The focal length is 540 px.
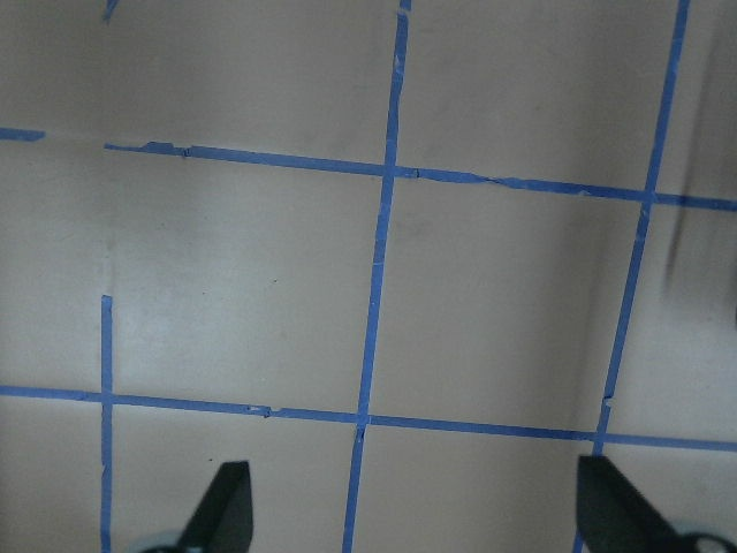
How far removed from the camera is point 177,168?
472 millimetres

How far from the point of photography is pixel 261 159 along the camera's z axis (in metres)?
0.473

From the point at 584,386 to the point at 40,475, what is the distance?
1.778 ft

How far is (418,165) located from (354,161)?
0.188ft

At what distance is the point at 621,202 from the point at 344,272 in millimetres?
260

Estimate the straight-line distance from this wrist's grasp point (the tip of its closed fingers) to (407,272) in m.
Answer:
0.341

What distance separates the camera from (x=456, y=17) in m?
0.453

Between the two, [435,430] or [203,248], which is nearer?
[203,248]

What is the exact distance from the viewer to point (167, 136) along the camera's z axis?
1.531ft

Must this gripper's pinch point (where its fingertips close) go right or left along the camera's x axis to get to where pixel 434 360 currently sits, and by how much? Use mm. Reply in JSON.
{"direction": "right", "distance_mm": 49}

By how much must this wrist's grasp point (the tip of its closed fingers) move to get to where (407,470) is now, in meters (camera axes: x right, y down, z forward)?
(0.024, 0.136, 0.374)

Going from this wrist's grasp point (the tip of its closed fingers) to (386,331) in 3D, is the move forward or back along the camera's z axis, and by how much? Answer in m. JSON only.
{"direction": "forward", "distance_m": 0.346}

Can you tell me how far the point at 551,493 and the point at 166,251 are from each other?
44.5 cm

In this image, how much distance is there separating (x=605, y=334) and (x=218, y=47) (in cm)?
43.6

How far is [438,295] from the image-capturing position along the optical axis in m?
0.500

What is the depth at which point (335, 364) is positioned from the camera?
511 mm

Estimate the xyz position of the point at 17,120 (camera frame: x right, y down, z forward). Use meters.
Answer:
(-0.305, -0.135, 0.461)

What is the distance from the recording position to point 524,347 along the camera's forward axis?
51.2 centimetres

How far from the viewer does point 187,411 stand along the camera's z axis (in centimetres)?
51.7

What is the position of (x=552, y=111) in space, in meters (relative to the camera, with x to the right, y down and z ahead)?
(0.159, -0.145, 0.470)

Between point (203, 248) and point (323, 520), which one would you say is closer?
point (203, 248)

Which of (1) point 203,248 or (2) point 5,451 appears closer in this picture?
(1) point 203,248

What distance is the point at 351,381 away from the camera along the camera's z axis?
515 millimetres

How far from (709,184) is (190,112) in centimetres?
46.8

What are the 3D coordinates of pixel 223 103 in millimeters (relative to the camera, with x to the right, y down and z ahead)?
(-127, -150, 462)
